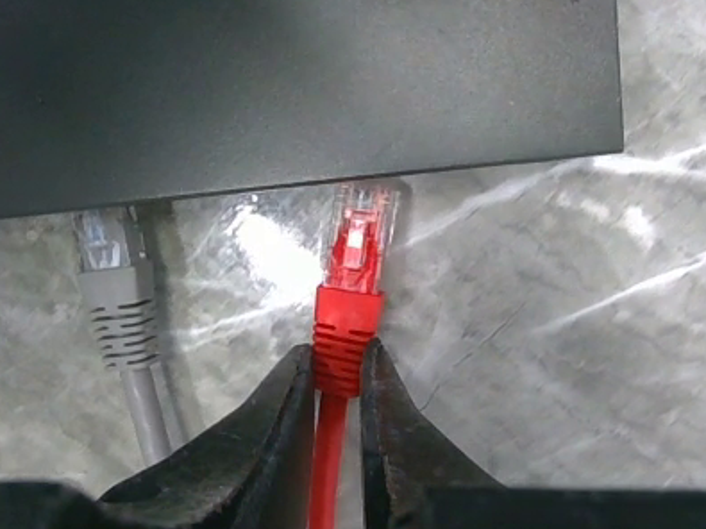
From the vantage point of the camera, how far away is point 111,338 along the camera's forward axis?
151mm

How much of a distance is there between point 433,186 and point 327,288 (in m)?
0.03

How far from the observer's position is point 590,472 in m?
0.15

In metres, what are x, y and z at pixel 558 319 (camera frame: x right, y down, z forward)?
(0.043, 0.012, 0.148)

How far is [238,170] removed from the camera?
0.13 meters

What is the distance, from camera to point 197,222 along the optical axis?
0.513ft

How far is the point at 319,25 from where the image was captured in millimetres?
123

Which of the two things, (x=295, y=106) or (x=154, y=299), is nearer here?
(x=295, y=106)

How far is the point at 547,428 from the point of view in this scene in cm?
15.1

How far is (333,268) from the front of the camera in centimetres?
14.7

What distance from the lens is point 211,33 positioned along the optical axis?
0.414 ft

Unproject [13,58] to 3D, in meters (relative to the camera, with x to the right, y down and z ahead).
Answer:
(-0.063, -0.038, 0.130)

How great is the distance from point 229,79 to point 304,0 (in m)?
0.02

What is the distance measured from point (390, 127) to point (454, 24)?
0.068 feet

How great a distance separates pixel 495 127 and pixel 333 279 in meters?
0.05

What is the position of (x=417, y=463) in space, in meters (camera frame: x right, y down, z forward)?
(0.008, 0.024, 0.084)

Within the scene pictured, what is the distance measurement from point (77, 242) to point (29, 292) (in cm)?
2.7

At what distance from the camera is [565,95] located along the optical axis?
0.394 feet

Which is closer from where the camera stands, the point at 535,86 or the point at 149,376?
the point at 535,86

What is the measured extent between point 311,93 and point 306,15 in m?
0.01
